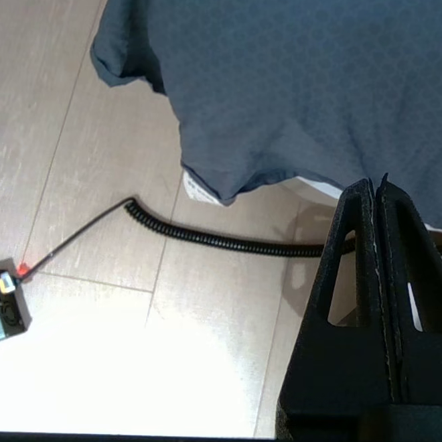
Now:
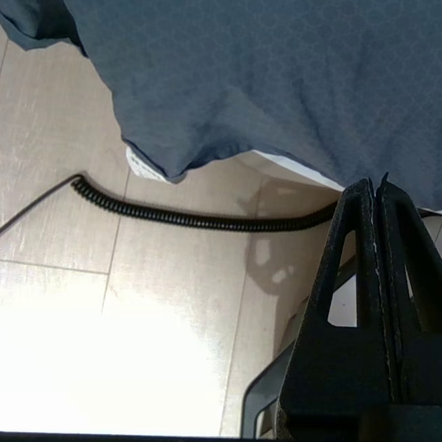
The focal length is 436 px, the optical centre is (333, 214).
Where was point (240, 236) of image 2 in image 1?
[277, 260]
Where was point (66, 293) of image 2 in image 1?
[113, 309]
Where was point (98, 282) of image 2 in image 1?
[143, 299]
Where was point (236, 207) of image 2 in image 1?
[273, 233]
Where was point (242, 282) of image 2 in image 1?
[278, 305]
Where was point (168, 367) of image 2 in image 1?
[203, 385]
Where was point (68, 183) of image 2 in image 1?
[122, 205]
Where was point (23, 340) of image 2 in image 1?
[72, 351]
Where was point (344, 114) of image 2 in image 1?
[387, 144]
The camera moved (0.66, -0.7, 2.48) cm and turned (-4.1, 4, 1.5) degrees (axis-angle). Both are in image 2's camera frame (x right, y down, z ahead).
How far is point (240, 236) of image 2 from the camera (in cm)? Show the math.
Match in image 1: (277, 260)
Lens distortion: small
Without the rotation = (277, 260) rotated by (4.1, -4, -1.5) degrees = (247, 231)
Disparity in x = 247 - 240 = 7 px, too small to triangulate
Estimated depth: about 70.4 cm
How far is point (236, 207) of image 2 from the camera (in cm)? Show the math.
Match in image 1: (273, 233)
Lens distortion: small
Without the rotation = (273, 233) rotated by (4.1, -4, -1.5) degrees = (242, 204)
Disparity in x = 242 - 236 = 6 px, too small to triangulate
Estimated depth: about 70.4 cm
